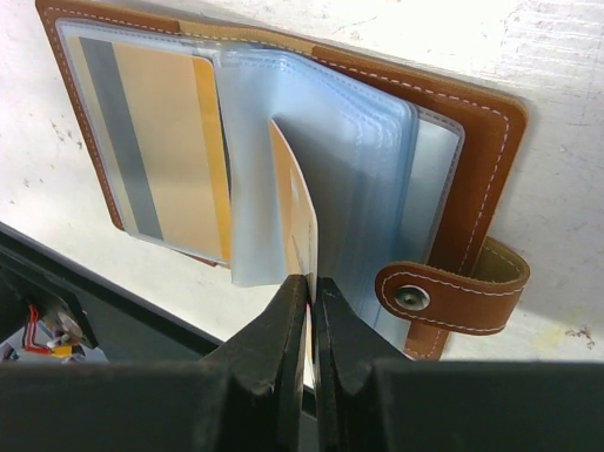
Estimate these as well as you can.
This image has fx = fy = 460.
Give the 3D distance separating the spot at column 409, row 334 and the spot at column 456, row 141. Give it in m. 0.078 meters
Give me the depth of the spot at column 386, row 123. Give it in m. 0.113 meters
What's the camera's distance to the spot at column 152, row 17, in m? 0.138 meters
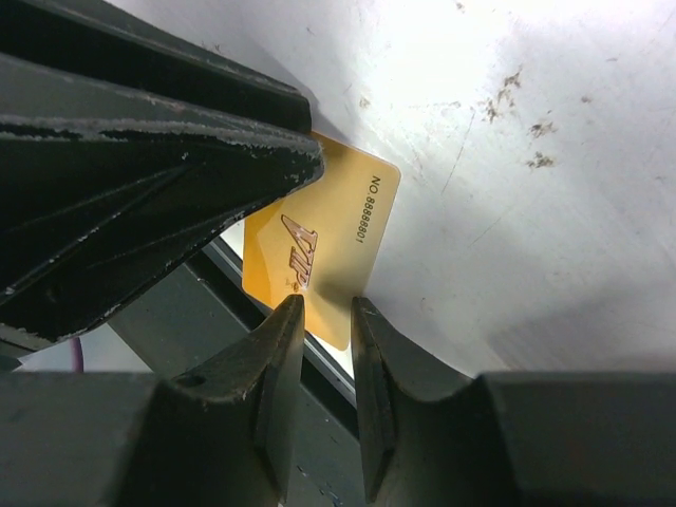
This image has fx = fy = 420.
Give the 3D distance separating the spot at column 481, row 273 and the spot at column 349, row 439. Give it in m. 0.127 meters
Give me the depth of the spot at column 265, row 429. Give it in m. 0.066 meters
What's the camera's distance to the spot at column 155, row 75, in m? 0.092 meters
